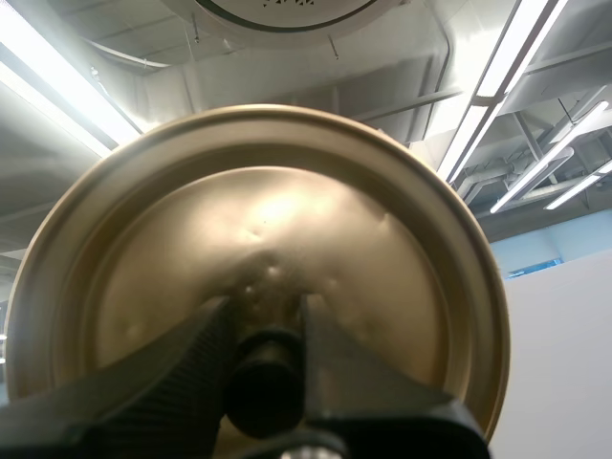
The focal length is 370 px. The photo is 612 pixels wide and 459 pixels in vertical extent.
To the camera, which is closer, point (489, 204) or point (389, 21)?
point (389, 21)

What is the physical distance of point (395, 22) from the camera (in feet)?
6.425

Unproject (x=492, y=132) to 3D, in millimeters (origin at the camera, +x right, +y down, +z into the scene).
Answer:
(1749, -932, 3586)

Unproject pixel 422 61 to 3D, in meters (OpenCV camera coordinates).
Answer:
(0.651, -0.992, 2.198)

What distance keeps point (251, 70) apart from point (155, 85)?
551 mm

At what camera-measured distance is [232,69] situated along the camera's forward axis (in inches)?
82.24

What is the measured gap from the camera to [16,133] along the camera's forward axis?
2.118 metres

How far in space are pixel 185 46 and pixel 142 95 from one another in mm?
409

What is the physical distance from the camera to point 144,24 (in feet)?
5.993

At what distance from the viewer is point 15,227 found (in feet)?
9.534

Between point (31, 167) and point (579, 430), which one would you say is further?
point (31, 167)

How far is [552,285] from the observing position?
1.704 ft

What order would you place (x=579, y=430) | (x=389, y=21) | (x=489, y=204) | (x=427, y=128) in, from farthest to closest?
(x=489, y=204) > (x=427, y=128) > (x=389, y=21) > (x=579, y=430)

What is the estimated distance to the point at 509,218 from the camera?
4.904 metres

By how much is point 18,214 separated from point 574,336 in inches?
135.93

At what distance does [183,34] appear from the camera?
1897 millimetres

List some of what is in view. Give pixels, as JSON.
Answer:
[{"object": "lid", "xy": [259, 220]}]

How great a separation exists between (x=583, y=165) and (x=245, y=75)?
150.32 inches
